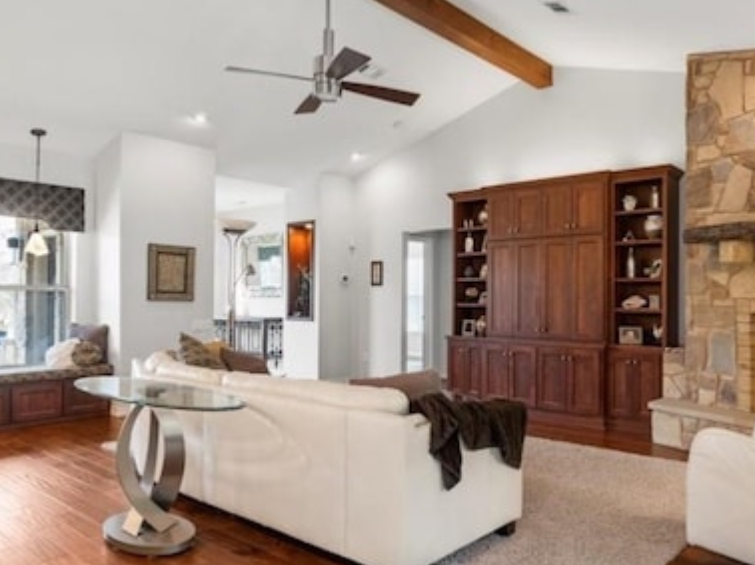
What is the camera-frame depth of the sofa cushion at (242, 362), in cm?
475.8
